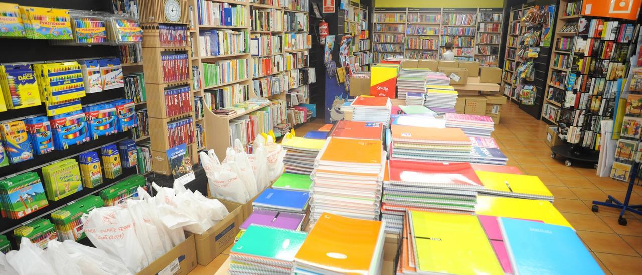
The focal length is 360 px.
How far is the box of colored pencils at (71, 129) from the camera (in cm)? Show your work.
Opposite edges: (52, 133), (87, 125)
Real size ≈ 27.7 cm
Size in the image = sqrt((87 - 52)^2 + (133 - 125)^2) = 36 px
Distance from the camera = focal length * real size / size in the image = 360 * 27.7 / 36 = 277.0 cm
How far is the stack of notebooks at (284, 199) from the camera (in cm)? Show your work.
Opposite edges: (254, 199), (308, 205)
Real size ≈ 25.3 cm
Size in the image = sqrt((308 - 254)^2 + (205 - 199)^2) = 54 px
Distance from the camera = focal length * real size / size in the image = 360 * 25.3 / 54 = 168.7 cm
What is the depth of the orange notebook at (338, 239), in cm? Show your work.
Opposite edges: (294, 256), (383, 256)
Real size ≈ 26.8 cm
Size in the image = 383 - 294 = 89 px
Distance from the camera = focal length * real size / size in the image = 360 * 26.8 / 89 = 108.4 cm
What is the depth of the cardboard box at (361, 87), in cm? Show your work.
Opposite edges: (349, 86), (370, 86)
Real size ≈ 25.6 cm
Size in the image = 370 - 349 = 21 px
Distance from the camera = focal length * real size / size in the image = 360 * 25.6 / 21 = 438.9 cm
